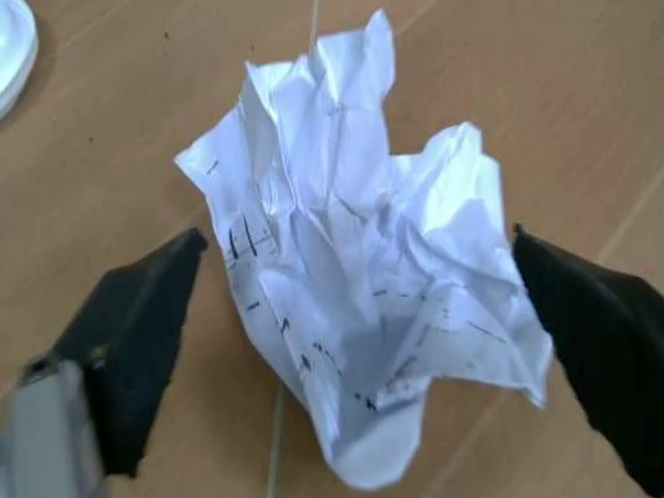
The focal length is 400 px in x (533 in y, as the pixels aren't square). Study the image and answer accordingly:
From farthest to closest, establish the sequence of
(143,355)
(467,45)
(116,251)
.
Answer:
(467,45), (116,251), (143,355)

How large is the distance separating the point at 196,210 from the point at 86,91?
11.1 centimetres

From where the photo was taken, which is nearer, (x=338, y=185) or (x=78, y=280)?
(x=338, y=185)

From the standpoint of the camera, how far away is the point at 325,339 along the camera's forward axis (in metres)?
0.15

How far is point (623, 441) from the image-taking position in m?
0.09

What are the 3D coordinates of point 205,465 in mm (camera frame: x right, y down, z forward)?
(-56, 72, 176)

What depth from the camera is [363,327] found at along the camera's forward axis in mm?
150

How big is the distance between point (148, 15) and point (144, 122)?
0.245ft

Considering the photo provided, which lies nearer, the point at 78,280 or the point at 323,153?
the point at 323,153

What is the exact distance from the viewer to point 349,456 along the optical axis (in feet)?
0.45

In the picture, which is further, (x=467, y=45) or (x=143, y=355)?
(x=467, y=45)

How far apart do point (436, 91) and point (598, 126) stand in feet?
0.30

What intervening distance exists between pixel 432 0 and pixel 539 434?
0.21m

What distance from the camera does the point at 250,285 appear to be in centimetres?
15.7

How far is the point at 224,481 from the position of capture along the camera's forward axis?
174 millimetres

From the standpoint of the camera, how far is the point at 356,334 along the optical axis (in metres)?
0.15

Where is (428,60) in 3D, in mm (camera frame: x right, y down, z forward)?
(61, -89, 254)

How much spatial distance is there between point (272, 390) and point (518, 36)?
22.4cm

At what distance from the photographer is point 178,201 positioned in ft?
0.73

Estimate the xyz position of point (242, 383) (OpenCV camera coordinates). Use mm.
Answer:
(-42, 47, 188)

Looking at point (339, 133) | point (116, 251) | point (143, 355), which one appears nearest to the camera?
point (143, 355)

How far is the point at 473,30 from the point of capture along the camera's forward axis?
263 millimetres

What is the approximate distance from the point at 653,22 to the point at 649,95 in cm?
4.8
